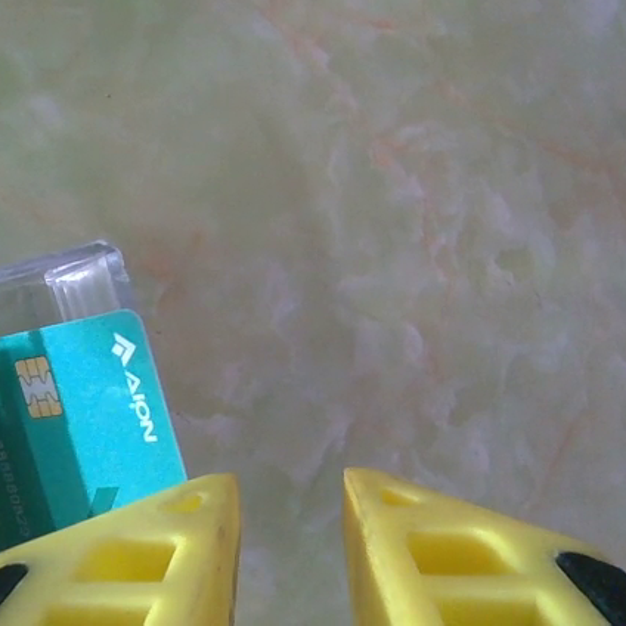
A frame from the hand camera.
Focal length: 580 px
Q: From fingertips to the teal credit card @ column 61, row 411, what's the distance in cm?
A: 4.2 cm
